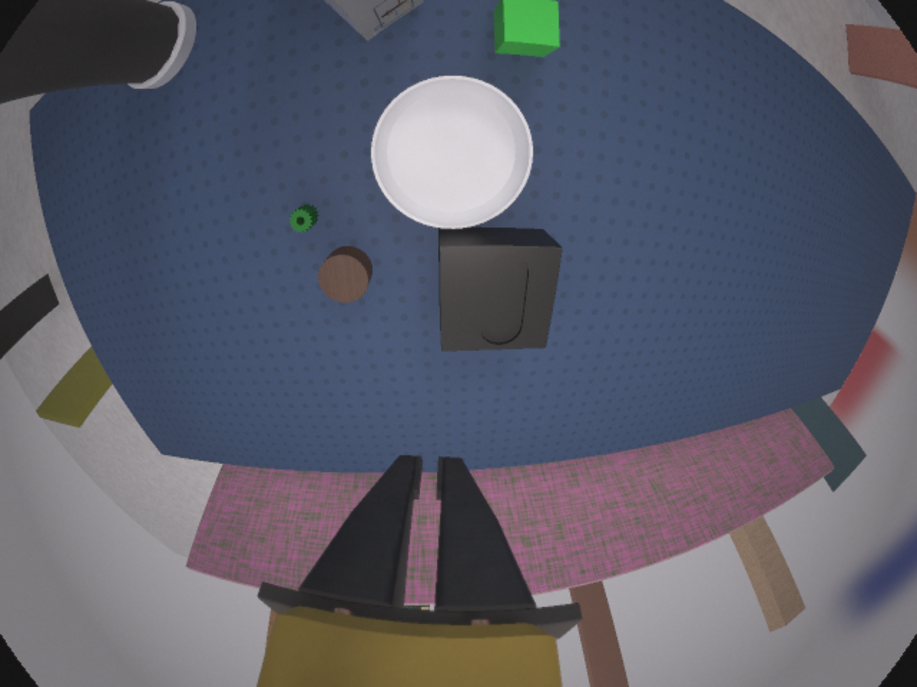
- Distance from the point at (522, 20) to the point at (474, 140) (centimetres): 10.6 centimetres
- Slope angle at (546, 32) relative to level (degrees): 0 degrees
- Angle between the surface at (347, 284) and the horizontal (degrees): 0 degrees
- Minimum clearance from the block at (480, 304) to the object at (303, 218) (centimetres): 10.6 centimetres
